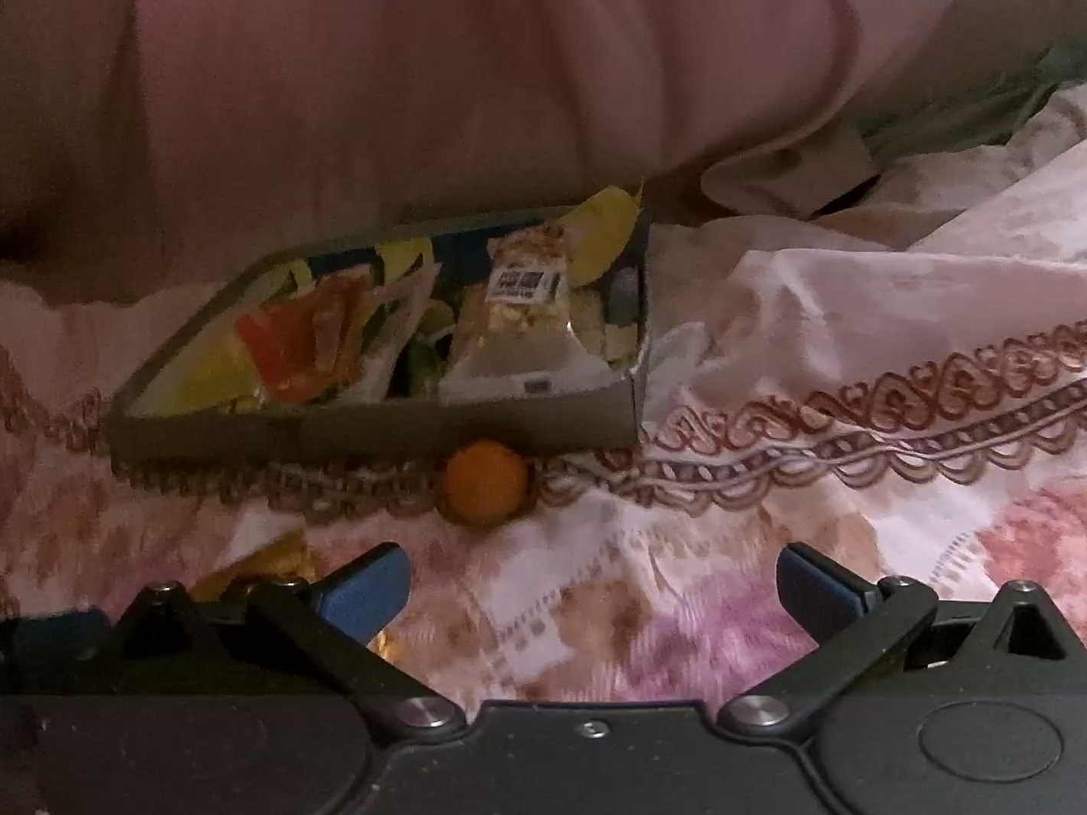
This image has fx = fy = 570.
Where would the large pink pillow at (330, 58) land, bottom or top, once the image is given a quarter-turn counterclockwise? Return JSON. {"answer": "bottom"}
If I pad the canvas so the large pink pillow at (330, 58) ends up centred, which side needs no padding, left or right? Return JSON. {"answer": "right"}
